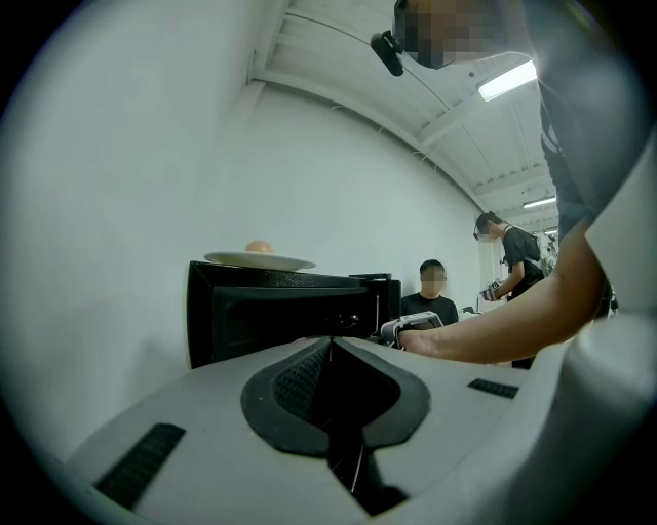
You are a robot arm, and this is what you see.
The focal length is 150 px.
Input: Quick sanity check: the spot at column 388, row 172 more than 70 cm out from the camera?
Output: yep
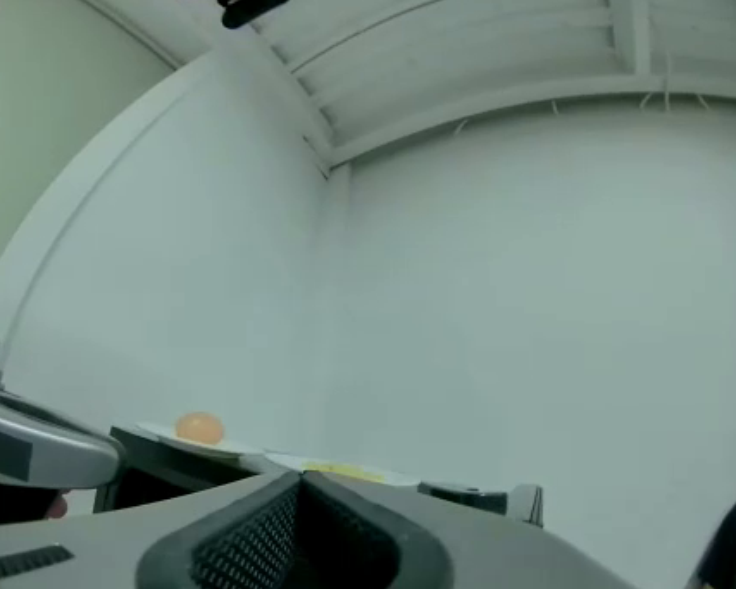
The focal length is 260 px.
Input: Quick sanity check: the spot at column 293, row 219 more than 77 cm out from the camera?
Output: yep
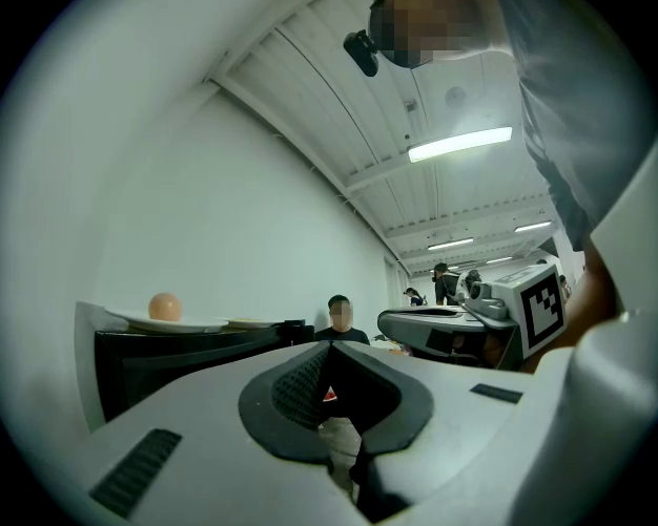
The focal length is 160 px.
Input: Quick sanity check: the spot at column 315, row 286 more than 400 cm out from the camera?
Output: nope
